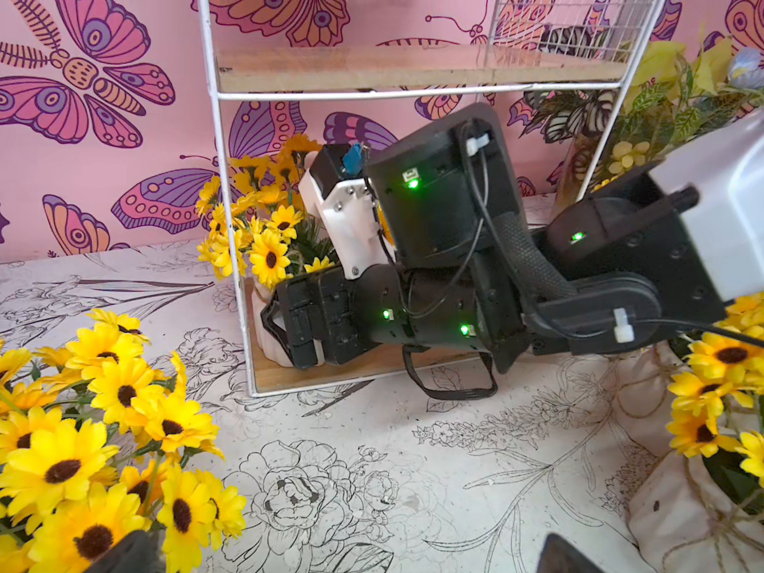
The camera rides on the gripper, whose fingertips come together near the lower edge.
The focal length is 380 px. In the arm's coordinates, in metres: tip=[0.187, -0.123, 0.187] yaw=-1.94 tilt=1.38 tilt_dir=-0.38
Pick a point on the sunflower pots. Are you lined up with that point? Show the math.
Sunflower pots: pixel (259, 238)
Where the gripper would land if lowered straight down: below the picture
Error right in the picture ≈ -0.069 m
Error up in the picture ≈ 0.256 m
Picture right, in the arm's axes = (cos(yaw), sin(yaw)) = (cos(-1.94), sin(-1.94)) = (-0.361, -0.933)
Picture up, in the arm's axes = (-sin(yaw), cos(yaw)) = (0.933, -0.361)
Move = error right × picture right + error up × picture up = -0.069 × (-0.361, -0.933) + 0.256 × (0.933, -0.361) = (0.264, -0.028) m
New position = tip + move = (0.187, -0.123) + (0.264, -0.028) = (0.451, -0.151) m
Distance to move = √(0.264² + (-0.028)²) = 0.265 m
Lined up (within 0.02 m)? 0.265 ≥ 0.02, so no
